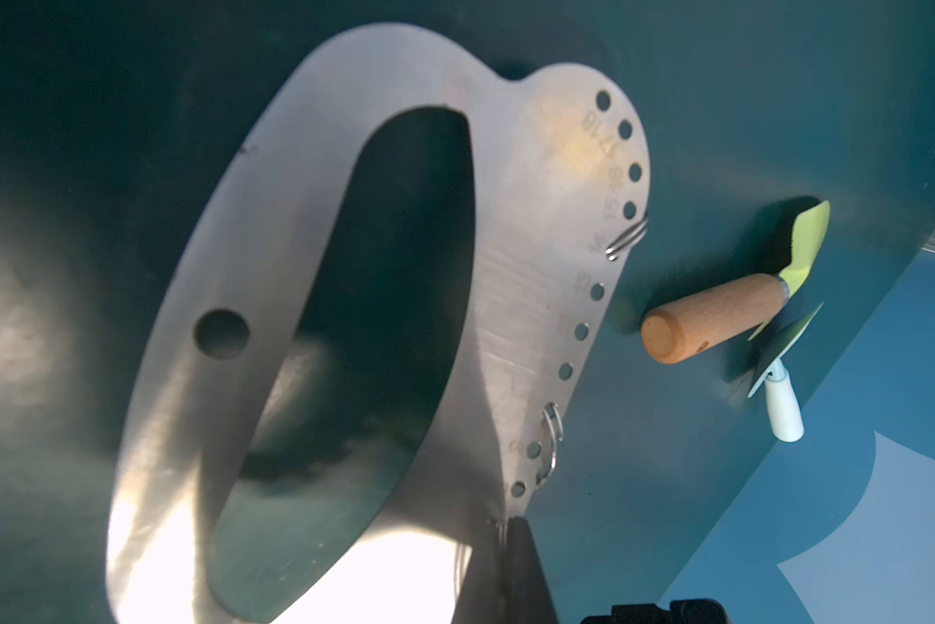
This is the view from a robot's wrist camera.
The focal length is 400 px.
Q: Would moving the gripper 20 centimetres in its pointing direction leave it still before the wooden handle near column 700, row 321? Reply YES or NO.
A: NO
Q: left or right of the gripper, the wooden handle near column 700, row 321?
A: right
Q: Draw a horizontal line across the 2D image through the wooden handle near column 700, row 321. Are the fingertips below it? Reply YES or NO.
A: YES
